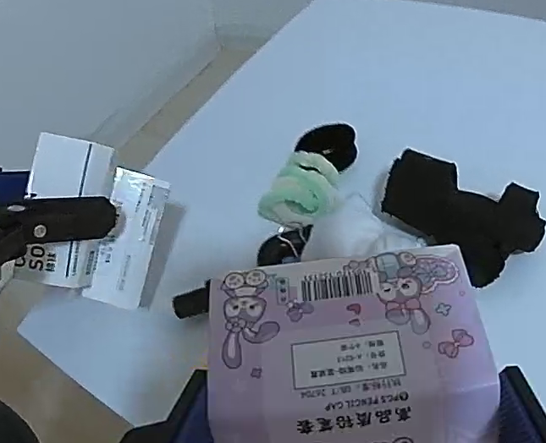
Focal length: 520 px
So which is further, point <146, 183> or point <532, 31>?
Point <532, 31>
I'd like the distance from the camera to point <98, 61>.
1172 millimetres
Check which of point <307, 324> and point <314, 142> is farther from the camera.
Point <314, 142>
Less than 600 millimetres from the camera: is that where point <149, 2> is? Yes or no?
No
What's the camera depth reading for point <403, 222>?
266 millimetres
